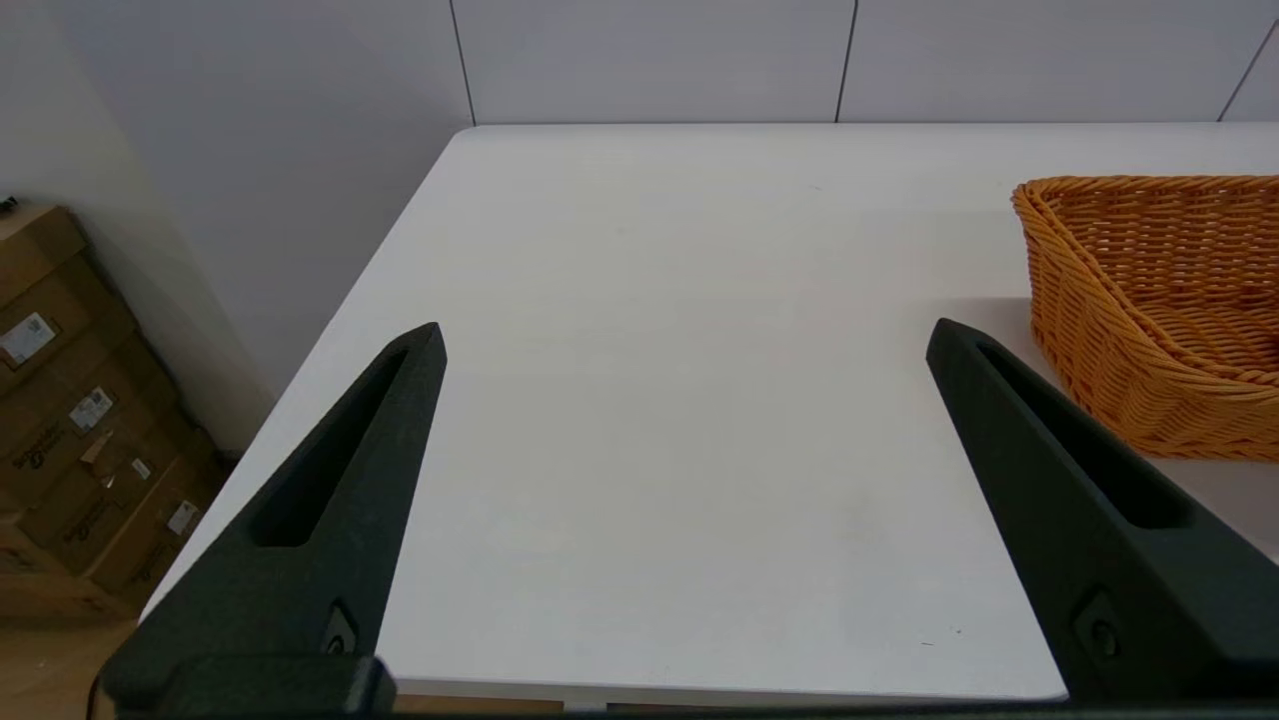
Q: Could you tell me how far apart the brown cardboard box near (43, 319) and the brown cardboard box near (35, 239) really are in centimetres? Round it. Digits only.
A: 10
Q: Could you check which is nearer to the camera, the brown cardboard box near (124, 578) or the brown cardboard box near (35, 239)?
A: brown cardboard box near (35, 239)
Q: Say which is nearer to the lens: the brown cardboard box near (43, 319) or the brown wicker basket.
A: brown wicker basket
